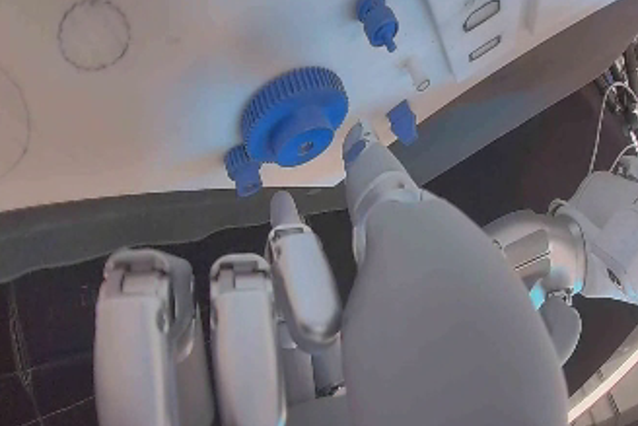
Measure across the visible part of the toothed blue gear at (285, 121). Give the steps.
Real span: about 6.0 cm
Edge pixels: (245, 142), (346, 92)
Apparent span = sqrt((346 - 245)^2 + (142 - 92)^2) = 113 px
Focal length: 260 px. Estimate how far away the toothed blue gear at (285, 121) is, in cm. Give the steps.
Distance from the camera = focal length * real span / apparent span = 260 * 6.0 / 113 = 13.8 cm
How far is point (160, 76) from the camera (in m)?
0.08
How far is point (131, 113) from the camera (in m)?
0.09
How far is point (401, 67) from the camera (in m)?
0.16
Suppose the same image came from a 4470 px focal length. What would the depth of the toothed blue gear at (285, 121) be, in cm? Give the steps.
Distance from the camera = focal length * real span / apparent span = 4470 * 6.0 / 113 = 237.3 cm
